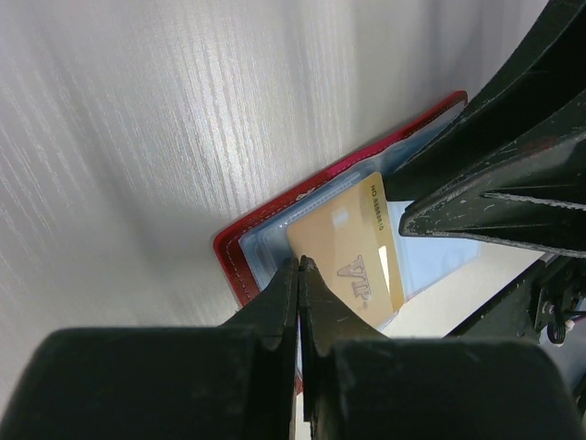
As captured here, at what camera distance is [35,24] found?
91mm

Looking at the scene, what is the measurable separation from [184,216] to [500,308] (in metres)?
0.300

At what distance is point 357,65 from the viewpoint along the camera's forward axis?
0.150 m

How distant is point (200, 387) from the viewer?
0.102ft

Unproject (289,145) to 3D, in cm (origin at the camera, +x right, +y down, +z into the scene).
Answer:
(-0.1, -3.0, 14.4)

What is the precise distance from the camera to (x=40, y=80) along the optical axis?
0.312 feet

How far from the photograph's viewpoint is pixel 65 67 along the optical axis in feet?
0.319

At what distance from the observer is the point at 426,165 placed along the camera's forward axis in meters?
0.165

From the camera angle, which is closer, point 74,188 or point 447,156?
point 74,188

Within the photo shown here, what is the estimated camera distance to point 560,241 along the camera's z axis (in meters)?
0.149

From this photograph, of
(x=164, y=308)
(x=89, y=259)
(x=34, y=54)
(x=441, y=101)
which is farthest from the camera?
(x=441, y=101)

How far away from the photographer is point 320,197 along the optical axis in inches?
6.05

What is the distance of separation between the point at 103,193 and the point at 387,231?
127 millimetres

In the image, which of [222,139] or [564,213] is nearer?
[222,139]

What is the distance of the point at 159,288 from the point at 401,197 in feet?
0.380

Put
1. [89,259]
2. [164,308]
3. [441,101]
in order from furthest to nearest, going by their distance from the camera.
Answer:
[441,101] → [164,308] → [89,259]

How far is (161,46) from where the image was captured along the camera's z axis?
4.26 inches

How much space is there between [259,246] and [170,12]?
0.277 ft

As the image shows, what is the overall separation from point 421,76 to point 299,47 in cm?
7.3

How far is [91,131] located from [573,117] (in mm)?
155

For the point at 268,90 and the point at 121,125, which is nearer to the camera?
the point at 121,125

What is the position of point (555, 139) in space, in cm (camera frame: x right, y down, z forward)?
(9.0, -2.8, 12.2)

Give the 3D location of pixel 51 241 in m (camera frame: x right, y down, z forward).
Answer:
(-0.073, 0.007, 0.108)
